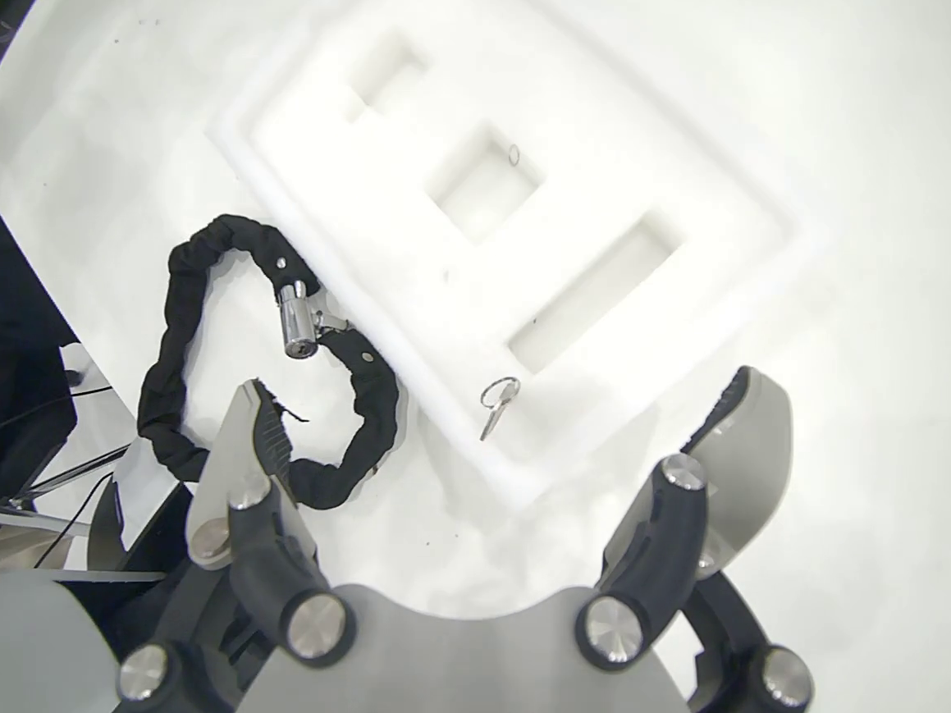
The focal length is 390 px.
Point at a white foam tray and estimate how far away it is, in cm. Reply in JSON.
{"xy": [505, 197], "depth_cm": 21.0}
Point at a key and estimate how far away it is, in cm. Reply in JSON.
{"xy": [512, 383], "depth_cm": 20.3}
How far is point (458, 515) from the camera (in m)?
0.250
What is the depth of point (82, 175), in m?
0.329
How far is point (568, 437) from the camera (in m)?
0.200
